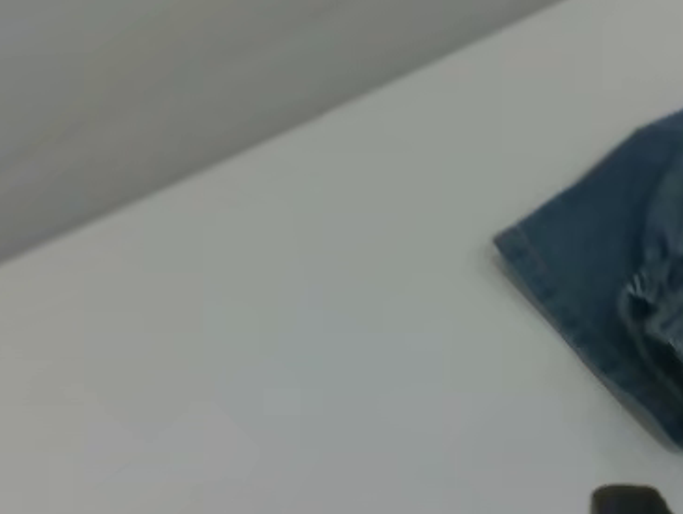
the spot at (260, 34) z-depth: 82.9 centimetres
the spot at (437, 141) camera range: 76.3 centimetres
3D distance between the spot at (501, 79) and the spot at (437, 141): 7.0 centimetres
